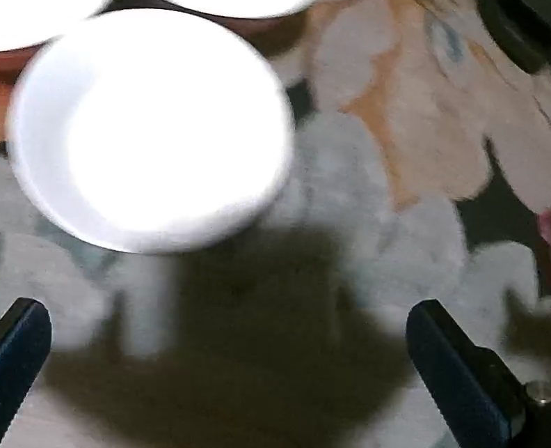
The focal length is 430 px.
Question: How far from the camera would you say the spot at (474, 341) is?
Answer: Approx. 23.3 centimetres

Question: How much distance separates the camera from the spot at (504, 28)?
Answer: Approx. 31.9 centimetres

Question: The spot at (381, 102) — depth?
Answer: Approx. 26.3 centimetres

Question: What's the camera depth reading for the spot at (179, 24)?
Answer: Approx. 17.7 centimetres

